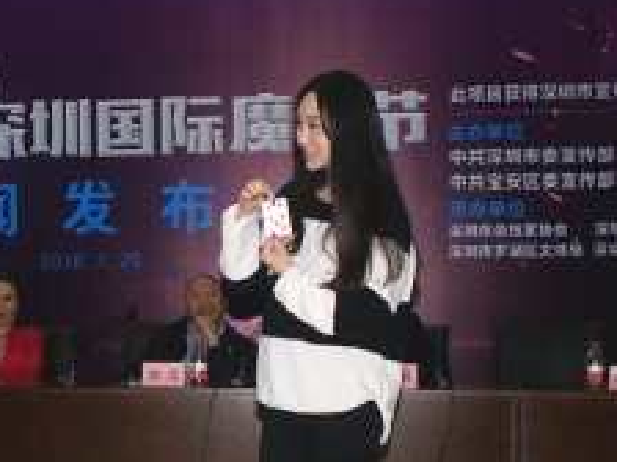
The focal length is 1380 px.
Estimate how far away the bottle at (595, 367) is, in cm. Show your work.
Endpoints: (595, 337), (595, 391)
Actual span ≈ 20.5 cm
Span in the image = 391 - 337 = 54 px
Depth = focal length * actual span / span in the image = 1380 * 20.5 / 54 = 523.9 cm
